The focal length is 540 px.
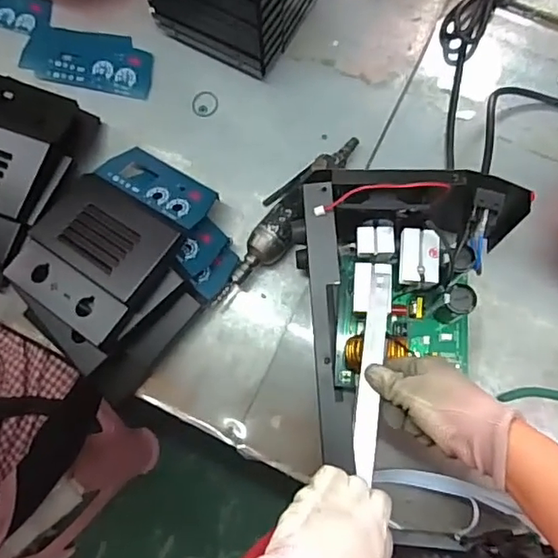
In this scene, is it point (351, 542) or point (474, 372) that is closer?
point (351, 542)

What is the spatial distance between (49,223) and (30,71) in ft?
0.758

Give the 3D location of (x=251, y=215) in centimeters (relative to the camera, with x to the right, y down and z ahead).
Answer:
(-3.1, -7.6, 63.3)

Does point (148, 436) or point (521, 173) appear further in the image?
point (148, 436)

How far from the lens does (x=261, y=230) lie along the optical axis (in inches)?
23.10

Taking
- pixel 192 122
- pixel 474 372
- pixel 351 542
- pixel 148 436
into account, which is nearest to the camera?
pixel 351 542

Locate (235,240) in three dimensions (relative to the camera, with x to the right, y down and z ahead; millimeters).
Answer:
(-49, -46, 622)

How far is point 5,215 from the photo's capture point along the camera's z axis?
0.591 metres

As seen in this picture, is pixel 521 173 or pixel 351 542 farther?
pixel 521 173

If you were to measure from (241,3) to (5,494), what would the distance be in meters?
0.640

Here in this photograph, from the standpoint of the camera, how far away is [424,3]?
0.668m

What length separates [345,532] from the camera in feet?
1.171

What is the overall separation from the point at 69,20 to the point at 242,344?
48.5cm

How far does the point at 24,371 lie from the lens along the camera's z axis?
697 millimetres

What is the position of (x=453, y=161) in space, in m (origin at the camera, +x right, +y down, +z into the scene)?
(0.205, -0.138, 0.620)

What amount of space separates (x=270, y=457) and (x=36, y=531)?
0.492m

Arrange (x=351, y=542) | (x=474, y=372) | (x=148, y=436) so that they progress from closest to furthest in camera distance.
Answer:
(x=351, y=542) → (x=474, y=372) → (x=148, y=436)

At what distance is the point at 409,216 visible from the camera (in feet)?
1.698

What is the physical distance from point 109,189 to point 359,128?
300 millimetres

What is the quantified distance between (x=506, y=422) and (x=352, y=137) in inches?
14.79

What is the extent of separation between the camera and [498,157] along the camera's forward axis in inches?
24.02

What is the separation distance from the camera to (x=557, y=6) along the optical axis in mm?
664

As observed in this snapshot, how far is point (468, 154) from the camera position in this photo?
0.617 meters
